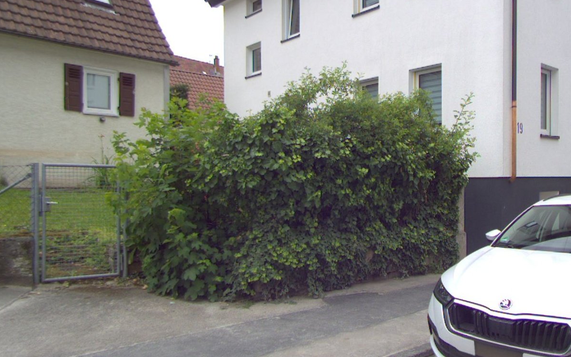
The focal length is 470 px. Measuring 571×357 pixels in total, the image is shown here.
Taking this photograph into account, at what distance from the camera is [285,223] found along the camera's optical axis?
6.15 meters

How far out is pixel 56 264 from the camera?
6.49 metres

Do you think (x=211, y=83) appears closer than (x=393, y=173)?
No

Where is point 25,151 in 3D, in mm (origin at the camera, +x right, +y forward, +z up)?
(-6081, 11769, 602)

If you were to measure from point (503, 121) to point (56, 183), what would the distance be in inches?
410

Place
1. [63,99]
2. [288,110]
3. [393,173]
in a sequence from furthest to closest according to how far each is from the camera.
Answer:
[63,99], [393,173], [288,110]

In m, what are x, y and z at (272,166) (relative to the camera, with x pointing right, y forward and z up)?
(-0.14, 5.55, 0.13)

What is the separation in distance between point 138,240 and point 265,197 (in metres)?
2.01

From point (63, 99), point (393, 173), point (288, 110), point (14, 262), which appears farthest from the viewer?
point (63, 99)

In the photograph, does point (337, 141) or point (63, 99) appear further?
point (63, 99)

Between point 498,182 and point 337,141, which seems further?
point 498,182

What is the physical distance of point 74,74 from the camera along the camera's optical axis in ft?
40.9

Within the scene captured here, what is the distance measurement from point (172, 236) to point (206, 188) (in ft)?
2.27

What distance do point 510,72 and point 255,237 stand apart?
591 centimetres

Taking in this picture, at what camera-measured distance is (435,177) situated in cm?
772

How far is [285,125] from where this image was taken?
589cm

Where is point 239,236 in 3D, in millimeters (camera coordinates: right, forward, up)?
(-578, 6101, -713)

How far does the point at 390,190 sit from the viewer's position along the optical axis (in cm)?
695

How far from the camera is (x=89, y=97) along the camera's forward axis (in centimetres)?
1298

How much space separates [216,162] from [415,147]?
3.32 meters

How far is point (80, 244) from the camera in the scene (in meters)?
7.52

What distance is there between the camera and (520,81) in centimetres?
886

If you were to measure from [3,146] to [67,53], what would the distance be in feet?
8.86
